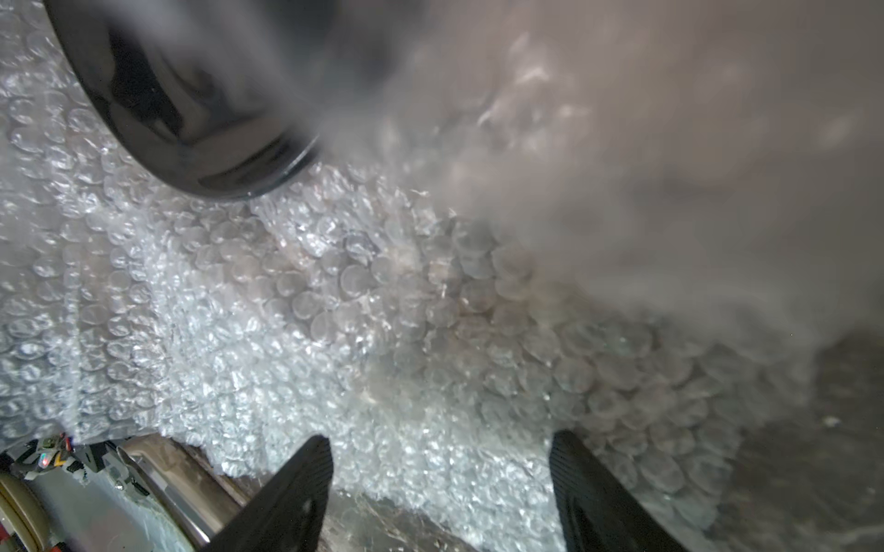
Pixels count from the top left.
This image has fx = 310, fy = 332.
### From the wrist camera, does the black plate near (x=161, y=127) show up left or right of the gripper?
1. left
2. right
1

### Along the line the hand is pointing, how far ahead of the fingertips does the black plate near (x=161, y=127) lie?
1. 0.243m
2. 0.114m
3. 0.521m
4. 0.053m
4

